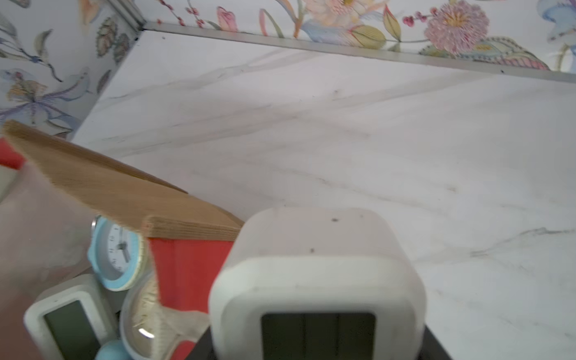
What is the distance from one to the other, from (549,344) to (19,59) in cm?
92.9

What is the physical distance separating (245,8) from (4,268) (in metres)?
0.501

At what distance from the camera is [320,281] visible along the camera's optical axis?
2.51 inches

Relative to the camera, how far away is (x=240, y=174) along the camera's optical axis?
1.498 ft

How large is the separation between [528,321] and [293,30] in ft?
1.814

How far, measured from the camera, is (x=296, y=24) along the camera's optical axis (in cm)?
52.2

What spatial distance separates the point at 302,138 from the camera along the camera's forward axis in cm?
44.6

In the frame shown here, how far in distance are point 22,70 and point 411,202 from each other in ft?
2.481

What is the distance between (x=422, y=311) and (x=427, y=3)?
18.36 inches

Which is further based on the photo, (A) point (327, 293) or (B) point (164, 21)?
(B) point (164, 21)

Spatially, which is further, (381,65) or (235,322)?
(381,65)

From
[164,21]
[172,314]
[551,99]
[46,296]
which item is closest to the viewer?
[172,314]

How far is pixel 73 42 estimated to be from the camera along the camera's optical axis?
0.642 metres

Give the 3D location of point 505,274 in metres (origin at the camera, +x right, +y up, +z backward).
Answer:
(0.255, -0.103, -0.302)

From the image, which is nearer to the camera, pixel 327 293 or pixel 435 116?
pixel 327 293

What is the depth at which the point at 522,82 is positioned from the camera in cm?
37.1

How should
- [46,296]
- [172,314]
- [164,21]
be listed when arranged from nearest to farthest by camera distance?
1. [172,314]
2. [46,296]
3. [164,21]

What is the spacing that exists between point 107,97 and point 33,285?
409mm

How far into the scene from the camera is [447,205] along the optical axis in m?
0.346

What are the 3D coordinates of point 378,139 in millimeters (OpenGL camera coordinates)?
(140, 58, -407)

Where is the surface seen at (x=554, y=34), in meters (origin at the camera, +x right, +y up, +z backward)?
(0.386, 0.195, -0.351)

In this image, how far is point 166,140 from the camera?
52.8 centimetres

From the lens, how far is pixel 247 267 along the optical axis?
0.067 meters
